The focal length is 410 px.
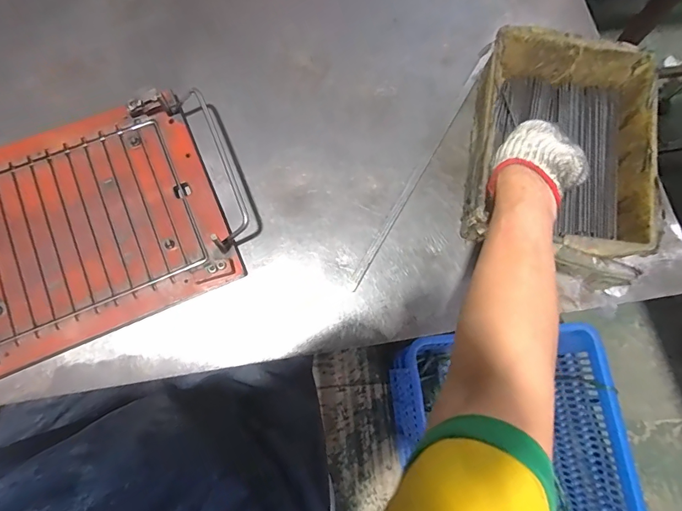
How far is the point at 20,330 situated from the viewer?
1.384 ft

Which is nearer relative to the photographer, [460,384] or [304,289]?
[460,384]

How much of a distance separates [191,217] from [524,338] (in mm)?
357

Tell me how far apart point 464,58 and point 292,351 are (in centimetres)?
42.7

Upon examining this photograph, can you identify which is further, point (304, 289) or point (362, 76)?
point (362, 76)

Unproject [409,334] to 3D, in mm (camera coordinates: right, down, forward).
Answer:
(73, 85, 445)

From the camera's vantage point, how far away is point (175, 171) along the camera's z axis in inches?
18.51

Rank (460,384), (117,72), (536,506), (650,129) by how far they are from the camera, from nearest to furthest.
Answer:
(536,506) → (460,384) → (650,129) → (117,72)

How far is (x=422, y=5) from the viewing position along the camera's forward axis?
22.05 inches

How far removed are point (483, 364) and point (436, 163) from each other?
29.0cm

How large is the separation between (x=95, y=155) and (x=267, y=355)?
0.303m

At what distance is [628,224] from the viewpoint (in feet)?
1.413

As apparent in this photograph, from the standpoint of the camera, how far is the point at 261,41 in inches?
20.71

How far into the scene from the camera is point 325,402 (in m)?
1.087

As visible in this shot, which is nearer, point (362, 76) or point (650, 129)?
point (650, 129)

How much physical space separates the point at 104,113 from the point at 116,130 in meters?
0.024

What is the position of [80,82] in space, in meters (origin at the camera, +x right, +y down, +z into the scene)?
(-0.319, -0.212, 0.508)

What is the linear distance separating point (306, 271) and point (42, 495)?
11.21 inches

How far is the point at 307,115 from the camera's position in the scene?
20.05 inches

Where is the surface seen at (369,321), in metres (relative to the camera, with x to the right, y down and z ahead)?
(0.031, 0.072, 0.447)

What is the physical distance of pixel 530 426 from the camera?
23.3 centimetres

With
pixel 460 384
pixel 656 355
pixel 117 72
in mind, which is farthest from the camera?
pixel 656 355

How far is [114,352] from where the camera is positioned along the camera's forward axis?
433 mm
